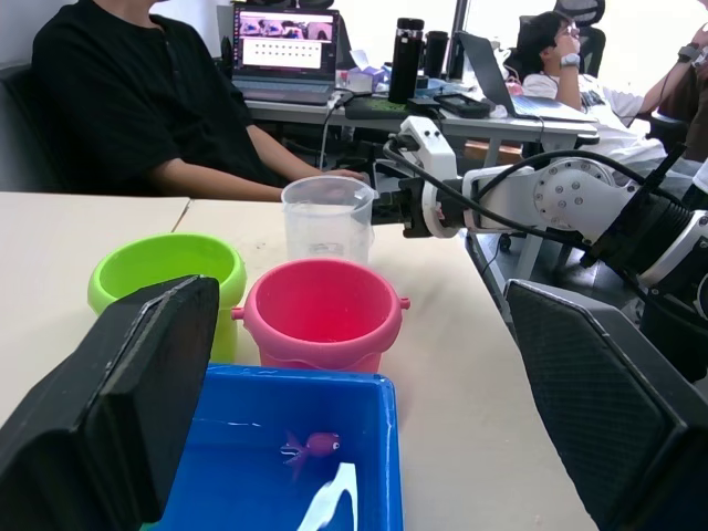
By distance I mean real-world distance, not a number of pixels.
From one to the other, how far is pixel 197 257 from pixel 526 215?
0.970 ft

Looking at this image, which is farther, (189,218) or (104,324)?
(189,218)

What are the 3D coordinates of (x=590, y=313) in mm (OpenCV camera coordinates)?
(40, 8, 73)

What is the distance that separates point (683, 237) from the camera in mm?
325

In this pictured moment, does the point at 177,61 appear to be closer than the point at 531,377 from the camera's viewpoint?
No

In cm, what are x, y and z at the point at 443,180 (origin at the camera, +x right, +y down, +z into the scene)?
(8.9, -8.3, 42.6)

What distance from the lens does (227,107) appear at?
1025 millimetres

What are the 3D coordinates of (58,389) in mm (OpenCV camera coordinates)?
(-38, 16, 56)

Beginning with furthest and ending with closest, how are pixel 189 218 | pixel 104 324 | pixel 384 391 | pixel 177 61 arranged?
pixel 177 61 > pixel 189 218 > pixel 384 391 > pixel 104 324

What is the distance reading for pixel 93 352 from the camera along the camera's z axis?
0.061 m

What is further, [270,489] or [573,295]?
[270,489]

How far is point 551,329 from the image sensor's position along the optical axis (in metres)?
0.080

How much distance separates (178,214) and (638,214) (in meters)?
0.585

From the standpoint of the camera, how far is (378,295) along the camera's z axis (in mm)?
372

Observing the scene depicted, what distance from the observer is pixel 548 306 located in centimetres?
8.2

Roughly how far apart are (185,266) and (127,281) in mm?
50

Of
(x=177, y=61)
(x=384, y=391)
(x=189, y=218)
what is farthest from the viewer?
(x=177, y=61)

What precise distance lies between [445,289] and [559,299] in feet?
1.496

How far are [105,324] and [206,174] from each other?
35.64 inches

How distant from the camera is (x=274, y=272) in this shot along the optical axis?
35.3 centimetres

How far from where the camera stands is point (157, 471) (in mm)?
64

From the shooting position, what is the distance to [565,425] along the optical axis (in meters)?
0.075

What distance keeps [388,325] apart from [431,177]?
162 mm
